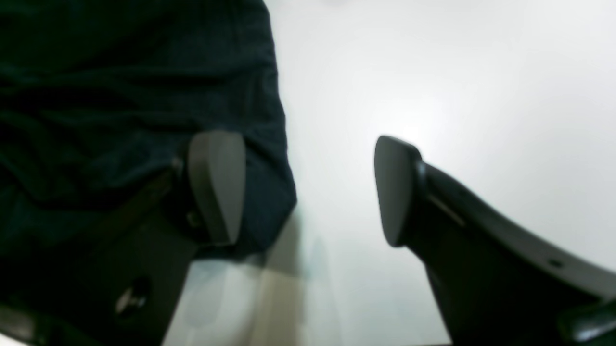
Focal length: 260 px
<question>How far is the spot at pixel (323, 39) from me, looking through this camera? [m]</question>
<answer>0.192m</answer>
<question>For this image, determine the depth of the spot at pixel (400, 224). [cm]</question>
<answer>8.1cm</answer>
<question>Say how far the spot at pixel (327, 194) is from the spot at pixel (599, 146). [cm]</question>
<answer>21.2cm</answer>
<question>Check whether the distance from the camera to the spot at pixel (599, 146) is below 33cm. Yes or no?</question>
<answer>Yes</answer>
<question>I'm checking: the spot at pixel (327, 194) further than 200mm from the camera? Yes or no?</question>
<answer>No</answer>
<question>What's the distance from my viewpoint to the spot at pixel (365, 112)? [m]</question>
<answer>0.184m</answer>
